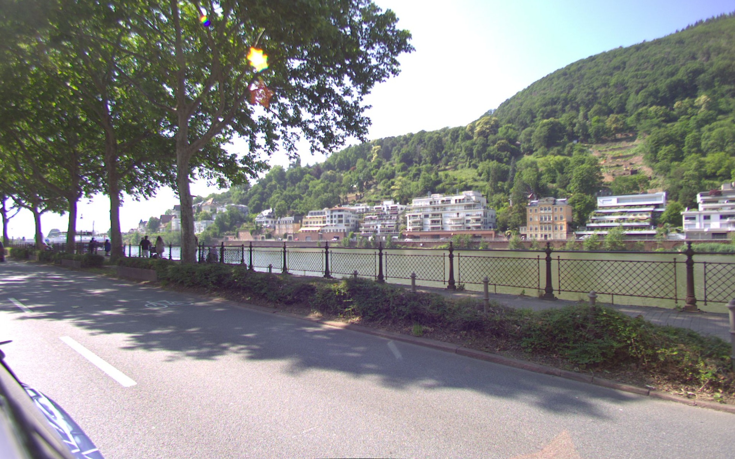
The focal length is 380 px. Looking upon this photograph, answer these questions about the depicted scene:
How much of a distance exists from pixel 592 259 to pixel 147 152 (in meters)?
32.7

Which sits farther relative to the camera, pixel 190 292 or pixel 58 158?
pixel 58 158

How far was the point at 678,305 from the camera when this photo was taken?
24.0 feet

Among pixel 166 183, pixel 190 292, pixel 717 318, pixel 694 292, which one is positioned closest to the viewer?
pixel 717 318

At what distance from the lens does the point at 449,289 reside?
10.3 m

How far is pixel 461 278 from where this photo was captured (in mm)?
10246

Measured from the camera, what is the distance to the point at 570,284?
845cm

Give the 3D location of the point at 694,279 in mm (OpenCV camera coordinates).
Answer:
(6195, 919, 7112)

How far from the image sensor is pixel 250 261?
55.7ft

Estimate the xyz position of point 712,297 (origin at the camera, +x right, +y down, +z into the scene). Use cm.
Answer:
(637, 122, 694)

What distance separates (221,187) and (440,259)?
2195cm

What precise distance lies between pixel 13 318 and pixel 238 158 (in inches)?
791

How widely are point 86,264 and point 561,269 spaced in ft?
71.1

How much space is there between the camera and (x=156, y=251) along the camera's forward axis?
2448 centimetres

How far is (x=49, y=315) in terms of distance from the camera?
7498 millimetres

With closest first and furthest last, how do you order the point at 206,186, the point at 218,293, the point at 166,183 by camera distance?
the point at 218,293 → the point at 206,186 → the point at 166,183

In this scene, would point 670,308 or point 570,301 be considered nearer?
point 670,308

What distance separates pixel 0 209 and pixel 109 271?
178ft

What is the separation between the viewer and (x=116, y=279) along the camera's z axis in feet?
51.1

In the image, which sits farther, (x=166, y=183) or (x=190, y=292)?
(x=166, y=183)

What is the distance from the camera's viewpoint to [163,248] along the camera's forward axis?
24.7m

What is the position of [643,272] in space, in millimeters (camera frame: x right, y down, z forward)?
(5655, 868, 7658)

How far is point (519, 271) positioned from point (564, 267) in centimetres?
99
